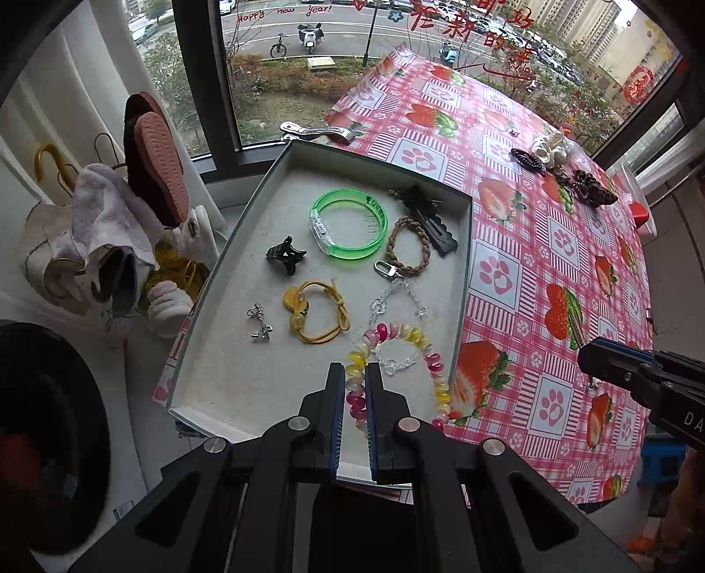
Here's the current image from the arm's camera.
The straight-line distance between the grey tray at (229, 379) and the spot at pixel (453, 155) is 0.389 metres.
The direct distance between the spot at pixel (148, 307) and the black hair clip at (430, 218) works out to 0.674 metres.
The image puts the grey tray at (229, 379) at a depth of 0.206 metres.
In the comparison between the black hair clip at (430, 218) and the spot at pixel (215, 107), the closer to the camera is the black hair clip at (430, 218).
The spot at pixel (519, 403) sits 0.240 metres from the camera.
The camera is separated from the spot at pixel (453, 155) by 0.331 metres.
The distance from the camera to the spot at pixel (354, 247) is 0.257 metres.
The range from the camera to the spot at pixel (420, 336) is 0.135 metres.
